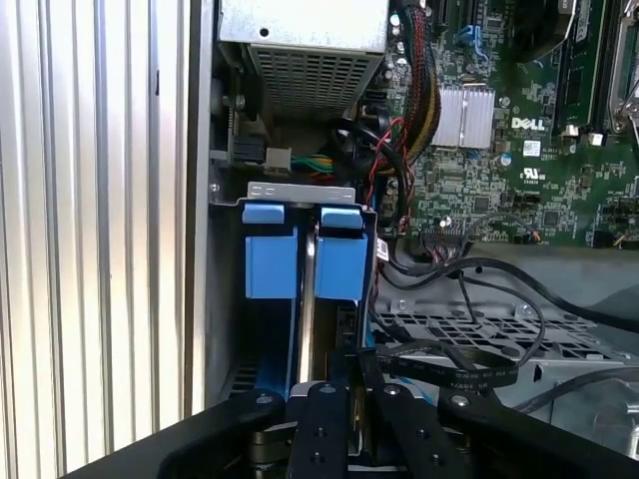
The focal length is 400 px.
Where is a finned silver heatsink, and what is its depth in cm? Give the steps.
Position in the image: (466, 107)
Endpoints: (461, 147), (466, 88)
Span in the image = sqrt((466 - 461)^2 + (147 - 88)^2) = 59 px
True span: about 4.3 cm
Depth = focal length * true span / span in the image = 400 * 4.3 / 59 = 29.2 cm
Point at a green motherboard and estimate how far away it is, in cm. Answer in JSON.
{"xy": [571, 185], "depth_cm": 31.1}
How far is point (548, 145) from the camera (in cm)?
30.5
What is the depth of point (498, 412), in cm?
9.6
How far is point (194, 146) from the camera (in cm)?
14.5
